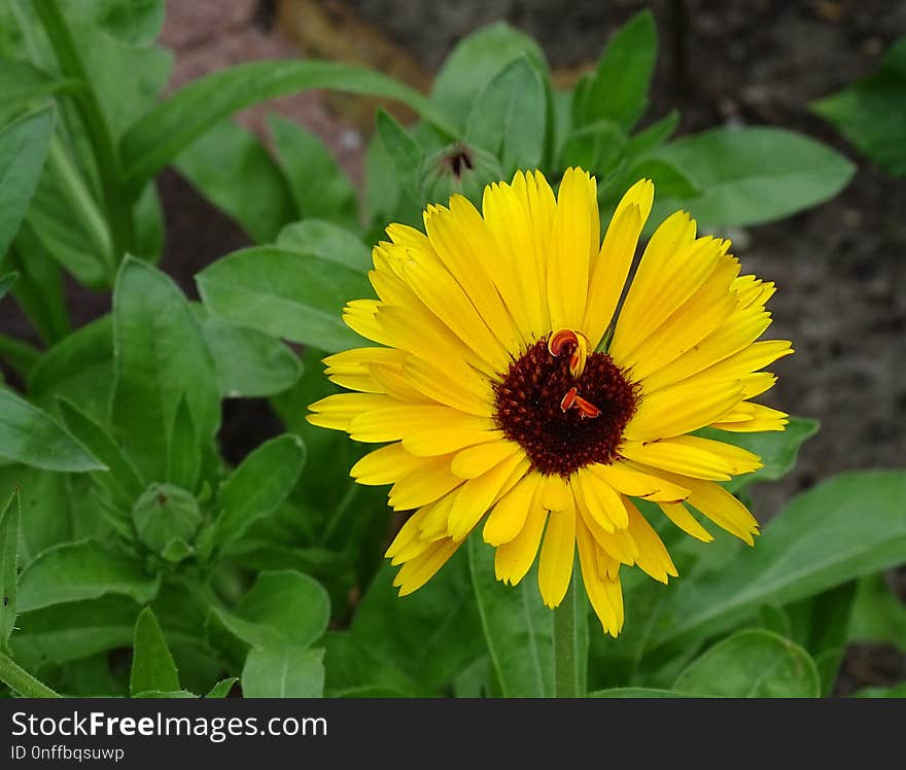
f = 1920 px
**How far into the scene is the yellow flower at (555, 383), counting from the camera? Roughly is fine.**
Looks like 26 cm.

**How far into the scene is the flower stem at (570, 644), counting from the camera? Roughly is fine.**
Looks like 26 cm.

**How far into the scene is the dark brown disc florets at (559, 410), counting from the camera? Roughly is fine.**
Looks like 25 cm.

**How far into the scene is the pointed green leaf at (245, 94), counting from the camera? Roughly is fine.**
Looks like 33 cm.

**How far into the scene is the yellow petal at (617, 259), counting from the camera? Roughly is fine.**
Looks like 25 cm.

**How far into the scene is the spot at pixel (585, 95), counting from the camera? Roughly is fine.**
Looks like 36 cm.

